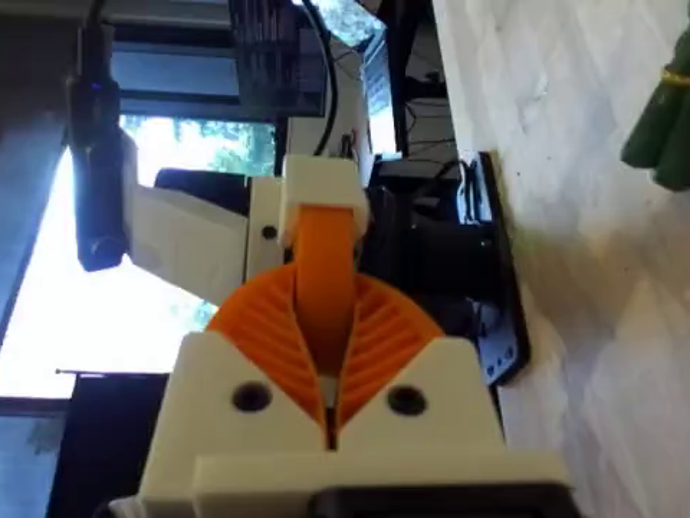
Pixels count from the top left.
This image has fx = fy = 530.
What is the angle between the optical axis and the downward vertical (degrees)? 84
